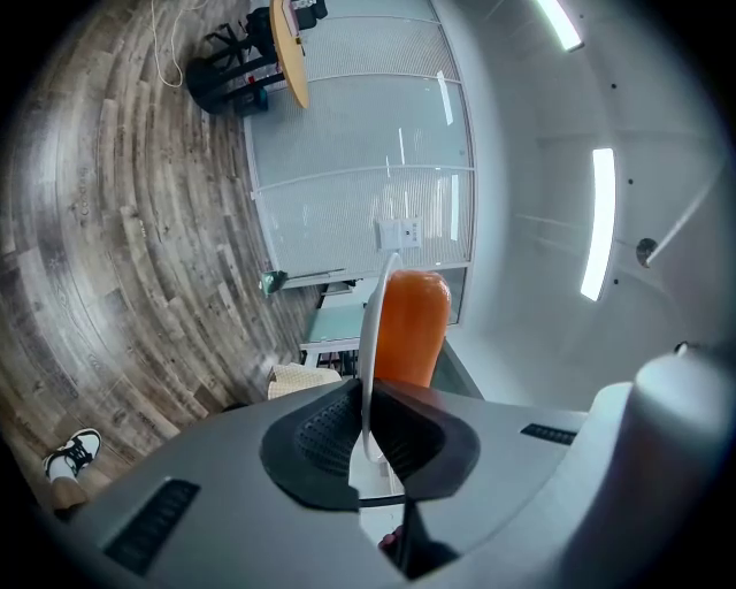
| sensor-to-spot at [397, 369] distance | 0.3 ft |
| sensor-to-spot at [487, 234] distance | 5.3 ft |
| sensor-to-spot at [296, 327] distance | 6.9 ft |
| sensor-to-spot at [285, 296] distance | 6.3 ft |
